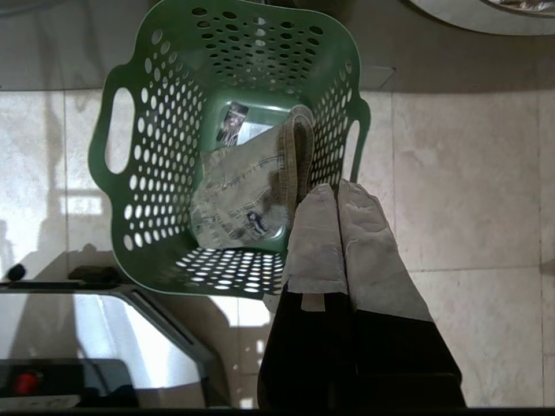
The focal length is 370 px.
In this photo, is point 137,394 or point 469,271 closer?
point 137,394

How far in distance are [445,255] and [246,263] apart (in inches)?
17.15

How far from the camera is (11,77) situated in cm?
67.8

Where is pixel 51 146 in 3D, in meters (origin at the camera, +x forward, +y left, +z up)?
(0.756, 0.446, 0.122)

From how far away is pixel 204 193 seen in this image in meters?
0.712

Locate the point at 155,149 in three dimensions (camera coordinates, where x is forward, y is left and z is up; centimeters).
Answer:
(55.4, 17.8, 8.6)

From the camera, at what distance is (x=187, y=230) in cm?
72.6

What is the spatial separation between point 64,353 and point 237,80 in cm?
51.1

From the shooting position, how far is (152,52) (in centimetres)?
49.5

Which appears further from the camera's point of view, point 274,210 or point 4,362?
point 274,210

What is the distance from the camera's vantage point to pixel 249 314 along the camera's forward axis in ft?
2.508

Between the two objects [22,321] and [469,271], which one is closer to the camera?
[22,321]

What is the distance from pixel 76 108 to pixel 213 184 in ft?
1.060

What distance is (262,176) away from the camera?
2.096ft

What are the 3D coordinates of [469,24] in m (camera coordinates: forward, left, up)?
(0.448, -0.242, 0.233)

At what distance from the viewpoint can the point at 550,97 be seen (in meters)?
0.775

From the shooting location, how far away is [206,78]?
653 millimetres

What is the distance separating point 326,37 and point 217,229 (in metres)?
0.392

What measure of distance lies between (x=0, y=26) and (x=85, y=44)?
100 mm

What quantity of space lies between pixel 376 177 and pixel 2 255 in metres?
0.760

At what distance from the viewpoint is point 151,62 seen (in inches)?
19.54
